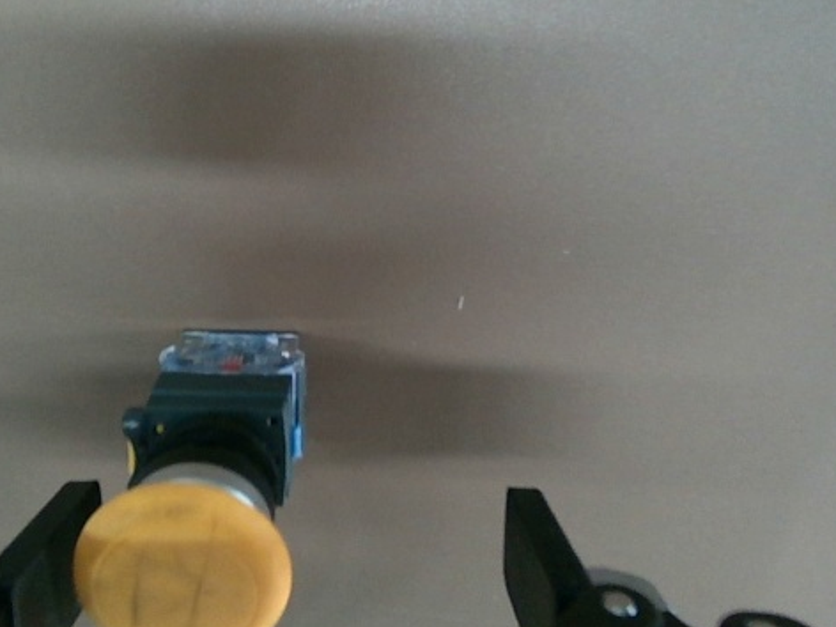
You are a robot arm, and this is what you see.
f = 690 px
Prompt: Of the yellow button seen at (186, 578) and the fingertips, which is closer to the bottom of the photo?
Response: the yellow button seen at (186, 578)

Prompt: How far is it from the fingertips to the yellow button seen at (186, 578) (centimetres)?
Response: approximately 5.0 centimeters

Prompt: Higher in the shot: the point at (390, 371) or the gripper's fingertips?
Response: the point at (390, 371)

